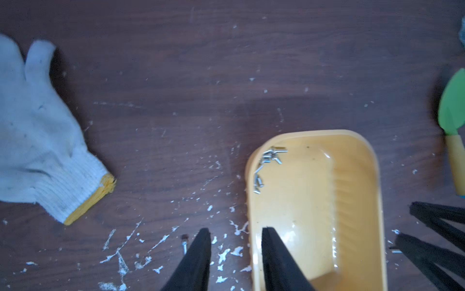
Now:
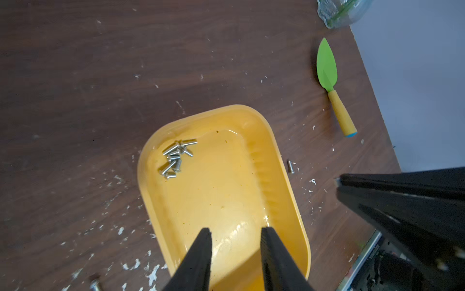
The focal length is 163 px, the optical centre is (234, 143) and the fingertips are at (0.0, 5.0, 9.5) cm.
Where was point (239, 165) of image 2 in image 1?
[319, 186]
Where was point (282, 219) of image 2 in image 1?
[356, 260]
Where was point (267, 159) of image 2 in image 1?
[357, 192]
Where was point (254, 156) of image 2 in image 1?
[340, 184]
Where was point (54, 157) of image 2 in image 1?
[181, 132]
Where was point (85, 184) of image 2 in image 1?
[195, 161]
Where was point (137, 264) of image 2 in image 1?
[214, 241]
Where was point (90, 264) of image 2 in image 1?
[184, 225]
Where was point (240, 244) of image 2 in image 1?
[302, 263]
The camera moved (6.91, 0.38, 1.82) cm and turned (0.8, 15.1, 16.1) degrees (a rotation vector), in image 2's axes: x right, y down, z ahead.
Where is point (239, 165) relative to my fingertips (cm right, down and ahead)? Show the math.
In image 1: (319, 186)
Lens distortion: small
With the camera's turn undone = (319, 186) rotated by (-0.8, -15.1, -16.1) degrees = (278, 167)
Parallax in x = 278 - 239 = 39 px
Pixels from centre = 278 - 234 = 44 px
Depth = (focal length · move right - pixels from centre · move ahead) / parallax = (163 · 6.91 - 44 · 1.82) / 39 = (1126.33 - 80.08) / 39 = 1046.25 / 39 = 26.8 cm
Right of the camera ≈ 0.8 cm
Down from the camera ≈ 3.3 cm
Offset = (right, down, depth) - fingertips = (0.8, 3.3, 26.8) - (0.0, 5.0, 9.5) = (0.8, -1.7, 17.3) cm
Between the fingers? no
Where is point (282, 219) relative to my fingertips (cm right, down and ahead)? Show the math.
In image 1: (356, 260)
Lens distortion: small
With the camera's turn undone = (356, 260) rotated by (-0.8, -15.1, -16.1) degrees = (322, 217)
Parallax in x = 322 - 282 = 40 px
Pixels from centre = 322 - 234 = 88 px
Depth = (focal length · move right - pixels from centre · move ahead) / parallax = (163 · 6.91 - 88 · 1.82) / 40 = (1126.33 - 160.16) / 40 = 966.17 / 40 = 24.2 cm
Right of the camera ≈ 7.2 cm
Down from the camera ≈ 10.5 cm
Offset = (right, down, depth) - fingertips = (7.2, 10.5, 24.2) - (0.0, 5.0, 9.5) = (7.2, 5.5, 14.7) cm
Between the fingers? no
